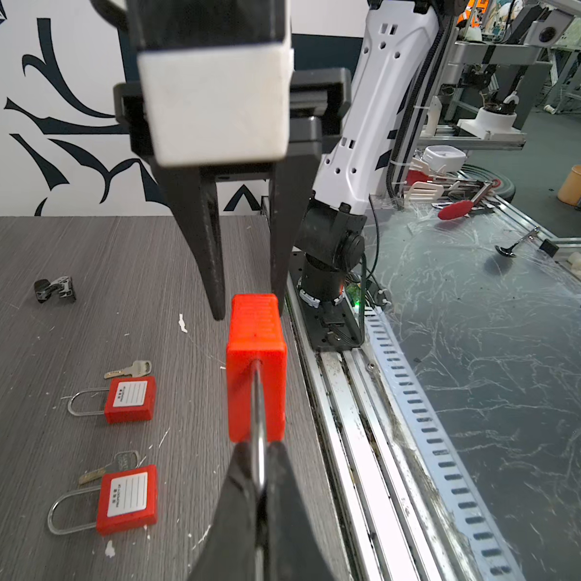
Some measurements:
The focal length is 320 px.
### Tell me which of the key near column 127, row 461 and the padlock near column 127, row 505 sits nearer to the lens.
It's the padlock.

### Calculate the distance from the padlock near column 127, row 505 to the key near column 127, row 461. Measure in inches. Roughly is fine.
Approximately 2 inches.

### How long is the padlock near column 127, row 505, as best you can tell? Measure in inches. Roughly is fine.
Approximately 4 inches.

